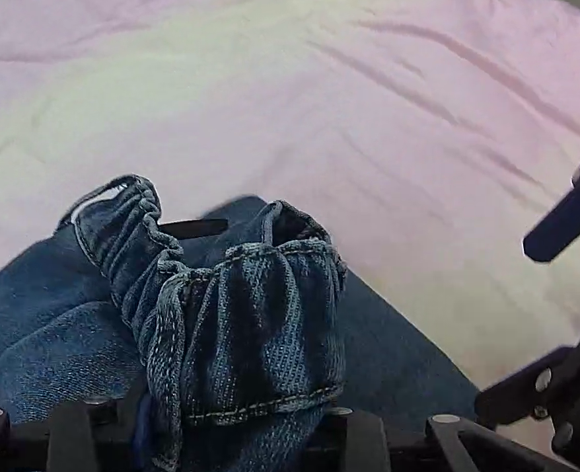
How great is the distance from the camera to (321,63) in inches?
19.20

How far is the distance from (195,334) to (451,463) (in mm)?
79

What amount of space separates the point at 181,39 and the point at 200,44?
34 millimetres

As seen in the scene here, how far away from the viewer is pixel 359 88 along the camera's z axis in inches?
17.81

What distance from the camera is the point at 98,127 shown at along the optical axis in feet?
1.484

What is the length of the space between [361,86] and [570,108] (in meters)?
0.210

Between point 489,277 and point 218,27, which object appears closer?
point 489,277

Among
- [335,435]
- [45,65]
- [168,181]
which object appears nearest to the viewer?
[335,435]

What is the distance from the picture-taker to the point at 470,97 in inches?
17.00

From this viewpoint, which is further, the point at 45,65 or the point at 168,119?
the point at 45,65

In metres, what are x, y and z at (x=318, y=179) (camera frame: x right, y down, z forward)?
(0.022, -0.043, 0.372)

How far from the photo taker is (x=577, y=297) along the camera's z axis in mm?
272

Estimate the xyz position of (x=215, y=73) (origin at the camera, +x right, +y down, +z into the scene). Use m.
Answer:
(-0.075, -0.172, 0.493)

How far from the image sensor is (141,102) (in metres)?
0.472

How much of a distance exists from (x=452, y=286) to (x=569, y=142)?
207mm

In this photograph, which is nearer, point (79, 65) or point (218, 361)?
point (218, 361)

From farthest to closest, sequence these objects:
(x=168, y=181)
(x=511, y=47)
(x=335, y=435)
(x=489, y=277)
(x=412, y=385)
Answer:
(x=511, y=47) → (x=168, y=181) → (x=489, y=277) → (x=412, y=385) → (x=335, y=435)

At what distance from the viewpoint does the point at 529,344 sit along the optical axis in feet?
0.842

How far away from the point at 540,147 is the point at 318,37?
275mm

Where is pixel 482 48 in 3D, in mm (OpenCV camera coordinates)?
(212, -202, 476)

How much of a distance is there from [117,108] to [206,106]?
0.100 metres

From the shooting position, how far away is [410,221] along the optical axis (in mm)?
336

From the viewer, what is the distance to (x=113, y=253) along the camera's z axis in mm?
157
